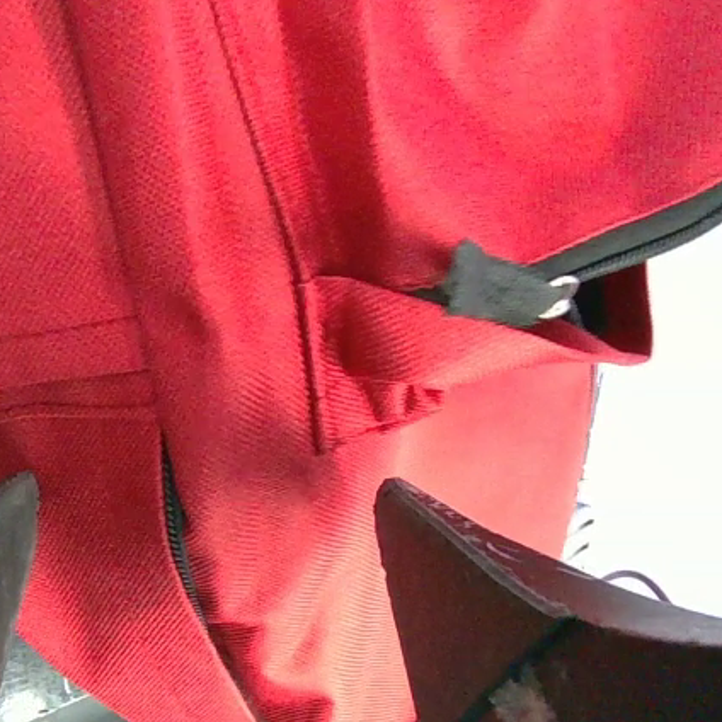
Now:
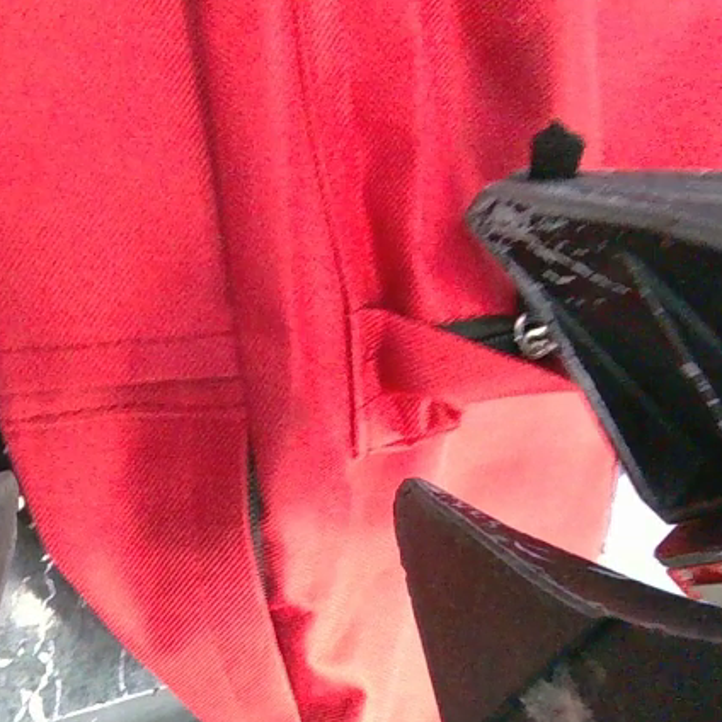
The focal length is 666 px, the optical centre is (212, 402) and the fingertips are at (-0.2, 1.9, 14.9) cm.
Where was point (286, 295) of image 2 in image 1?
[204, 265]
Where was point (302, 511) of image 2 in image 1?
[241, 518]
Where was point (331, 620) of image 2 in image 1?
[287, 630]
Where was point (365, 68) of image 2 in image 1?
out of view
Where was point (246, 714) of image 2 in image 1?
out of view
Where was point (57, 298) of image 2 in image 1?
out of view
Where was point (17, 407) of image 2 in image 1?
out of view
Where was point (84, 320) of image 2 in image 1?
out of view
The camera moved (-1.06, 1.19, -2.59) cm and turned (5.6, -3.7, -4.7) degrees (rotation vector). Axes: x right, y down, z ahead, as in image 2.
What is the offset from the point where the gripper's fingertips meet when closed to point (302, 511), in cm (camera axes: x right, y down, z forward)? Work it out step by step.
In image 1: (241, 518)
Lens distortion: small
With the camera's turn undone = (241, 518) rotated by (-5.6, 3.7, 4.7) degrees = (273, 591)
Shift in y = 591 - 511 = 80 px
Pixels from centre = 591 - 402 = 189 px
Depth = (focal length · move down - pixels from centre · move ahead) / shift = (666 · 1.19 - 189 · (-2.59)) / 80 = (792.54 - (-489.51)) / 80 = 1282.05 / 80 = 16.0 cm
Right of the camera = (x - centre x) · depth / focal length = (302 - 212) · 16.0 / 666 = 2.2 cm
Down from the camera = (y - centre y) · depth / focal length = (511 - 402) · 16.0 / 666 = 2.6 cm
Offset = (right, down, depth) - fingertips = (2.2, 2.6, 16.0) - (-0.2, 1.9, 14.9) = (2.4, 0.7, 1.1) cm
Between the fingers? maybe
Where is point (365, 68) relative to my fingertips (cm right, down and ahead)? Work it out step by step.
In image 1: out of view, so can't triangulate
Estimated depth ≈ 14.6 cm
Right of the camera = (x - centre x) · depth / focal length = (365 - 212) · 14.6 / 666 = 3.4 cm
Down from the camera = (y - centre y) · depth / focal length = (68 - 402) · 14.6 / 666 = -7.3 cm
Offset = (right, down, depth) - fingertips = (3.4, -7.3, 14.6) - (-0.2, 1.9, 14.9) = (3.6, -9.2, -0.3) cm
Between the fingers? no
